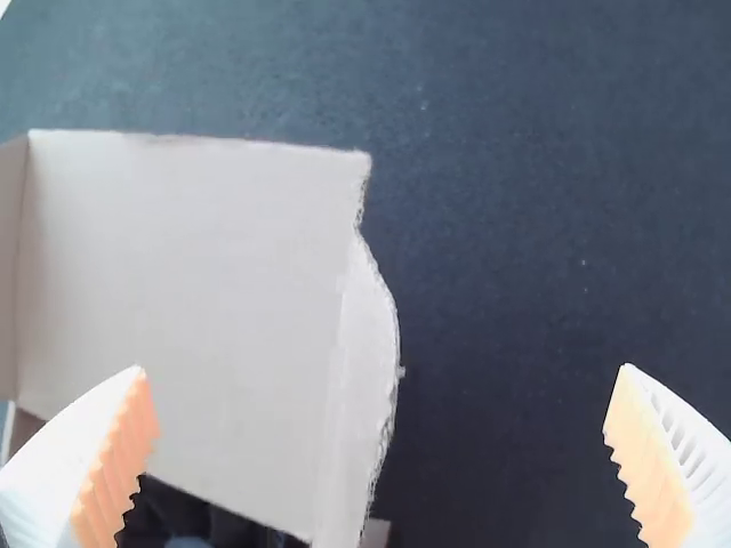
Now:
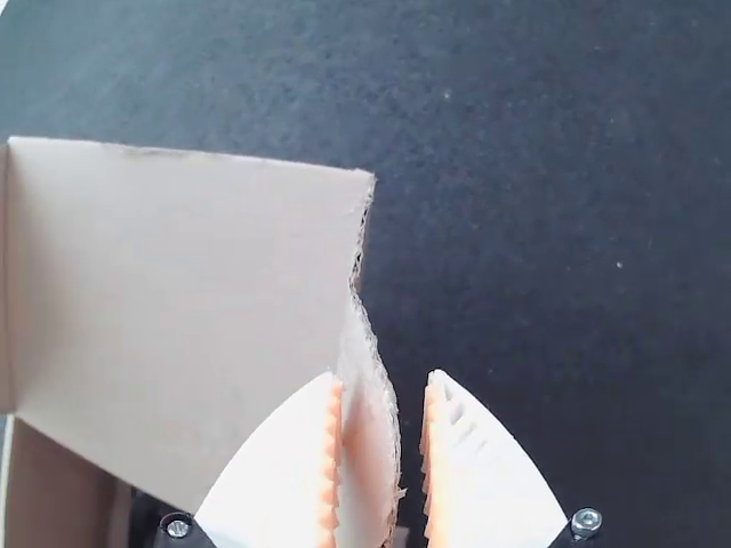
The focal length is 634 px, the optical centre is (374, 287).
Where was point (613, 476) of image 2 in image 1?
[583, 463]
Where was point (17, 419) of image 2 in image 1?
[18, 408]
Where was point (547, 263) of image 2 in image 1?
[516, 269]
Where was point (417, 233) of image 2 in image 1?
[395, 244]
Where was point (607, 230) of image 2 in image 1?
[570, 238]
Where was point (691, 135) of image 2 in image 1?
[650, 151]
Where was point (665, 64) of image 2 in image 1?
[626, 88]
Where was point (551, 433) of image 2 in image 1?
[522, 424]
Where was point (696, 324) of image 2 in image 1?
[656, 322]
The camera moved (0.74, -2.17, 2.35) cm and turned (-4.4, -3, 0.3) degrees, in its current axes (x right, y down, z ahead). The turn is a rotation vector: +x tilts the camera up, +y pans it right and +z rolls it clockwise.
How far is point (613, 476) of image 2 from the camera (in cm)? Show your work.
Same point in image 1: (583, 463)
Lens distortion: too large to triangulate
Depth ≈ 24.9 cm
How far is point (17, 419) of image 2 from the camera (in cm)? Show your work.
Same point in image 1: (18, 408)
Lens distortion: too large to triangulate
Depth ≈ 24.2 cm
